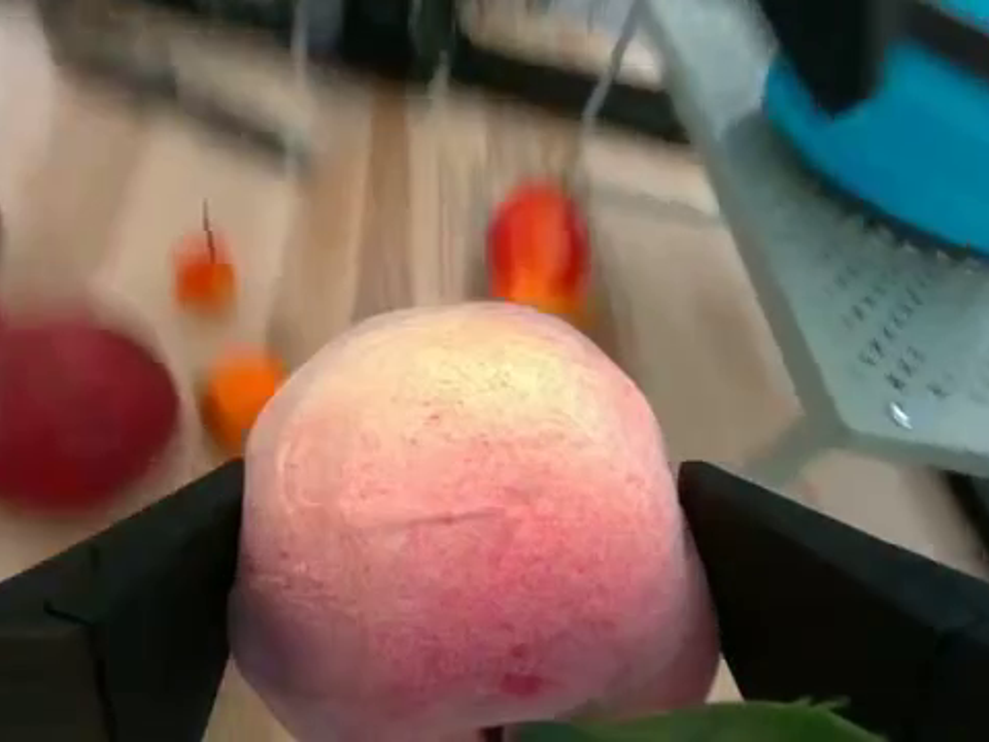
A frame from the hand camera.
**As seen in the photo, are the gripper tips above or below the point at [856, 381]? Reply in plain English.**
The gripper tips appear below the point at [856, 381] in the photo.

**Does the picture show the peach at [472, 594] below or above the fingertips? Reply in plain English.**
In the picture, the peach at [472, 594] is below the fingertips.

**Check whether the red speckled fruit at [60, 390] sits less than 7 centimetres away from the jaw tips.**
no

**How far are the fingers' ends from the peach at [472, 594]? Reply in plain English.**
The gap from the gripper tips to the peach at [472, 594] is around 3 centimetres.

